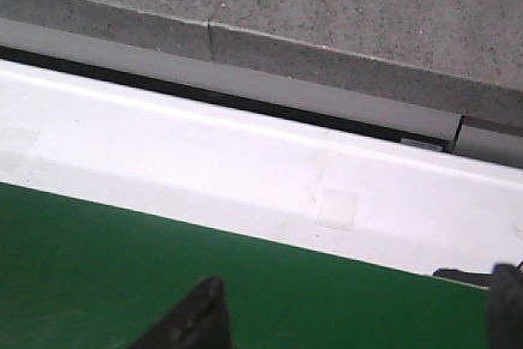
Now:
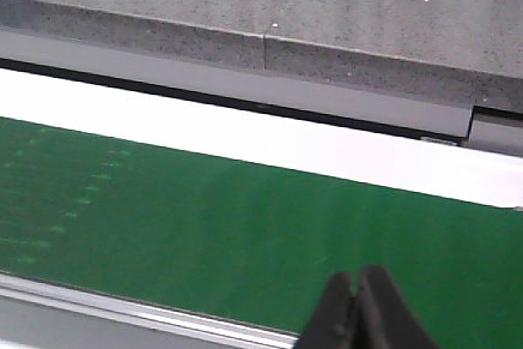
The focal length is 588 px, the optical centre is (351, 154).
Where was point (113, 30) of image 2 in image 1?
[21, 5]
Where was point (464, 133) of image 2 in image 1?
[451, 137]
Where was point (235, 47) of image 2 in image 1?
[174, 34]
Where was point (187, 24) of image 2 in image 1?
[112, 4]
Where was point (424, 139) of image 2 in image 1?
[404, 142]
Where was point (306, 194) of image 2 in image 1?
[252, 277]
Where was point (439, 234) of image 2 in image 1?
[411, 337]
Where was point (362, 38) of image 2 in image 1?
[331, 27]
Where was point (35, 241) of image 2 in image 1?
out of view
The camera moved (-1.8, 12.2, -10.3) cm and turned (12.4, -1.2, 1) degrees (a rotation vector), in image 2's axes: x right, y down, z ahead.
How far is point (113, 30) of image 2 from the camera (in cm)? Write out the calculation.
Same point in image 1: (21, 5)
Lens distortion: small
With the camera's turn undone = (21, 5) rotated by (-12.4, 1.2, -1) degrees = (45, 142)
Shift in y = 142 − 30 = 112 px
Pixels from centre = 142 − 154 = -12 px
Depth = (focal length × move down − pixels from centre × move ahead) / shift = (588 × 12.2 − (-12) × (-10.3)) / 112 = (7173.6 − 123.6) / 112 = 7050 / 112 = 62.9 cm
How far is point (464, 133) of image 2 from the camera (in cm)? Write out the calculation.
Same point in image 1: (451, 137)
Lens distortion: small
With the camera's turn undone = (451, 137) rotated by (-12.4, 1.2, -1) degrees = (466, 264)
Shift in y = 264 − 133 = 131 px
Pixels from centre = 264 − 154 = 110 px
Depth = (focal length × move down − pixels from centre × move ahead) / shift = (588 × 12.2 − 110 × (-10.3)) / 131 = (7173.6 − (-1133)) / 131 = 8306.6 / 131 = 63.4 cm
